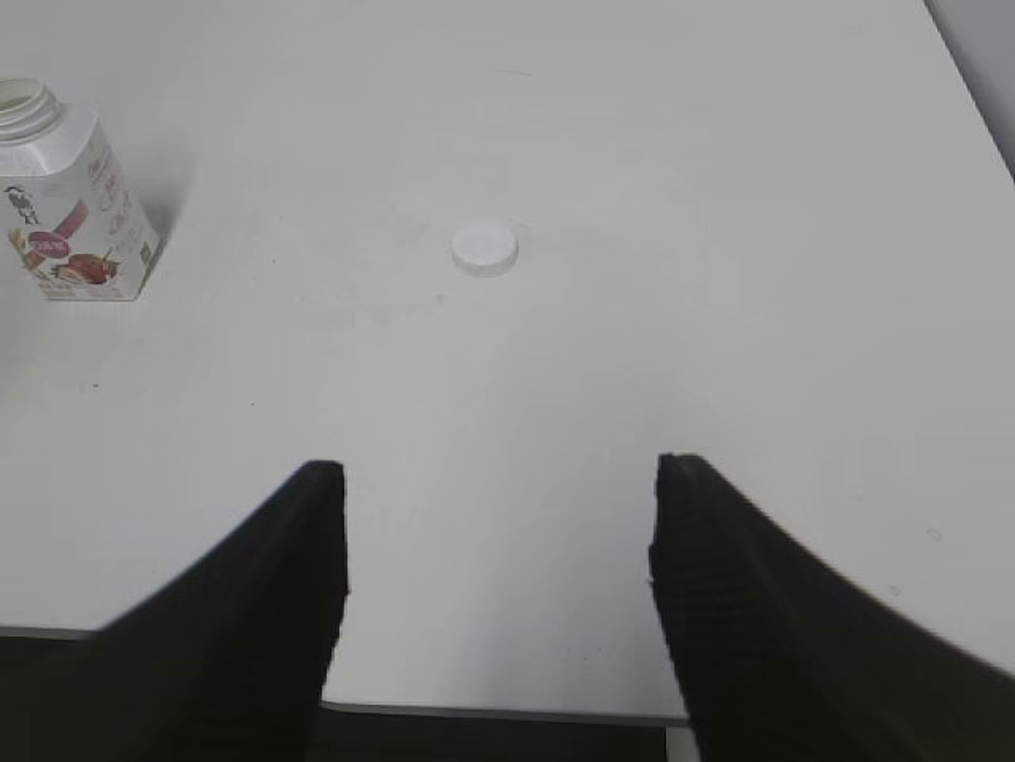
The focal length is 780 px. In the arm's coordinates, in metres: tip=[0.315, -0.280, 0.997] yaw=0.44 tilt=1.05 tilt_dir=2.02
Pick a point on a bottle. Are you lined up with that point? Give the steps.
Bottle: pixel (80, 230)
Spot straight below the gripper: (505, 760)
Error right in the picture ≈ -0.217 m
Error up in the picture ≈ 0.244 m
Picture right, in the arm's axes = (cos(yaw), sin(yaw)) = (cos(0.44), sin(0.44)) = (0.905, 0.426)
Picture up, in the arm's axes = (-sin(yaw), cos(yaw)) = (-0.426, 0.905)
Move = error right × picture right + error up × picture up = -0.217 × (0.905, 0.426) + 0.244 × (-0.426, 0.905) = (-0.300, 0.128) m
Goal = tip + move = (0.315, -0.280) + (-0.300, 0.128) = (0.015, -0.152) m
Distance to move = √((-0.300)² + 0.128²) = 0.326 m
Lined up (within 0.02 m)? 0.326 ≥ 0.02, so no
